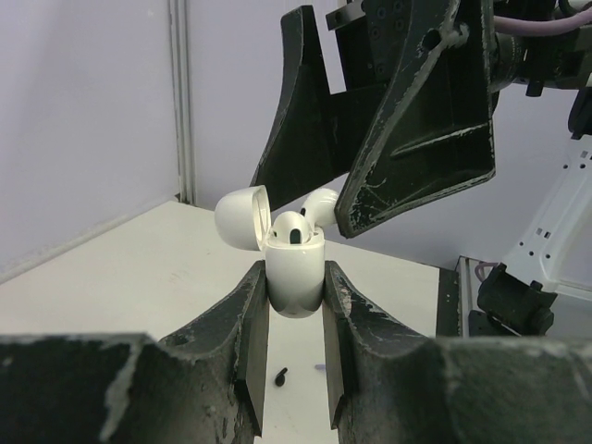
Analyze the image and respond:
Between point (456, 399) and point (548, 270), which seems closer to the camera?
point (456, 399)

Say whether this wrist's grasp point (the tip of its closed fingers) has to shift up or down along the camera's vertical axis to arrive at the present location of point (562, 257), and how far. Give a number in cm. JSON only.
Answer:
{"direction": "down", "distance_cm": 2.6}

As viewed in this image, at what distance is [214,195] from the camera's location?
39.41 inches

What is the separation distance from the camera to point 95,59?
677mm

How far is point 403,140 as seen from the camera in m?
0.146

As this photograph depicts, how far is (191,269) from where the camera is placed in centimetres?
68.9

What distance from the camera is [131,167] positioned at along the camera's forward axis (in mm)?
827

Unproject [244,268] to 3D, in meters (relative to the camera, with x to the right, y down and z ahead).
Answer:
(-0.112, 0.093, 0.708)

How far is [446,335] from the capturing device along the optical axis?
1.945ft

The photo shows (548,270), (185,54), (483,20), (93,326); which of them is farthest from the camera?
(185,54)

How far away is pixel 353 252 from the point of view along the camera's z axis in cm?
80.3

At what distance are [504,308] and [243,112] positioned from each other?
2.253 feet

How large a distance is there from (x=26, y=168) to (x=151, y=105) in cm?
31.5

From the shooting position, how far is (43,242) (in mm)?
664

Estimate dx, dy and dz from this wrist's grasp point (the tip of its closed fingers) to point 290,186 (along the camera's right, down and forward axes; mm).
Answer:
(-4, -39, 54)

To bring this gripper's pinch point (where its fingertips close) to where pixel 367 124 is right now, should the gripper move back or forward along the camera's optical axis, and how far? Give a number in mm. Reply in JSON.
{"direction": "forward", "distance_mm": 59}

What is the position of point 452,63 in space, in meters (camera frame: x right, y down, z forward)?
(0.065, -0.068, 0.153)

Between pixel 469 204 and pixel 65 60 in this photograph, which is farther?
pixel 469 204

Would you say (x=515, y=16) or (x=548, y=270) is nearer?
(x=515, y=16)

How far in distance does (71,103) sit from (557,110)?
0.894 meters

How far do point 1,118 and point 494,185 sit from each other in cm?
89.1

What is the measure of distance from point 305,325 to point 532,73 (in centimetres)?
45.3

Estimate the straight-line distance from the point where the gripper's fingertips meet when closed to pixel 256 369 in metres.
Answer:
0.059

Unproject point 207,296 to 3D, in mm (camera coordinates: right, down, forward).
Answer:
(-162, 129, 621)

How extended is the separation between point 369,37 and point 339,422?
0.575ft

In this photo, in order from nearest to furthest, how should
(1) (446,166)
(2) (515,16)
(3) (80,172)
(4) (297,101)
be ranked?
(1) (446,166) < (4) (297,101) < (2) (515,16) < (3) (80,172)

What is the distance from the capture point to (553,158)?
27.19 inches
